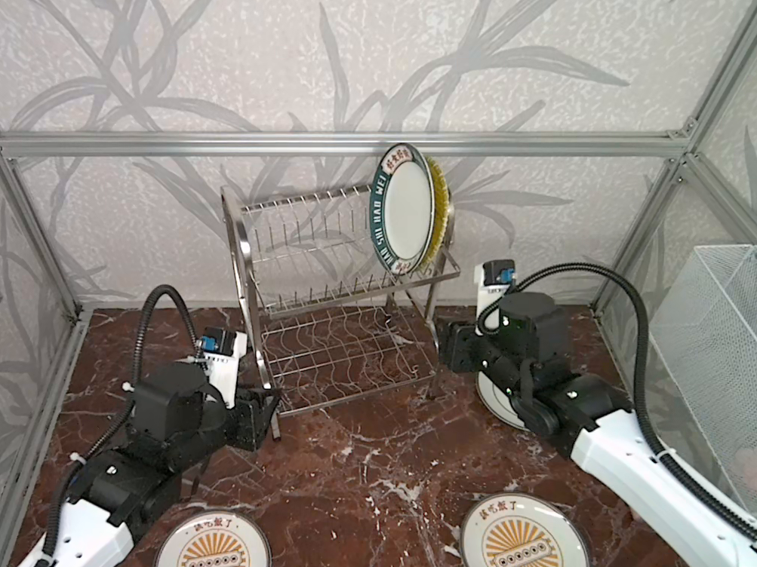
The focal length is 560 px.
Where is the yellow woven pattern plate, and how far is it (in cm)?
(444, 220), 80.8 cm
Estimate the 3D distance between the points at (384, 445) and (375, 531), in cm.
16.5
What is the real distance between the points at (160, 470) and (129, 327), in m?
0.714
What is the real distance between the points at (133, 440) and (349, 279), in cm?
77.3
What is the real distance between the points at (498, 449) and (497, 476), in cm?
5.6
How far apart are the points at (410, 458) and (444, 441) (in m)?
0.081
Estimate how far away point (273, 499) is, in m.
0.950
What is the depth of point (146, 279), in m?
1.232
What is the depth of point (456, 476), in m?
0.977
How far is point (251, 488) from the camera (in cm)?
96.2
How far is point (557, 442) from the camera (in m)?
0.573
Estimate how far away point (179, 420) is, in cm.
54.1
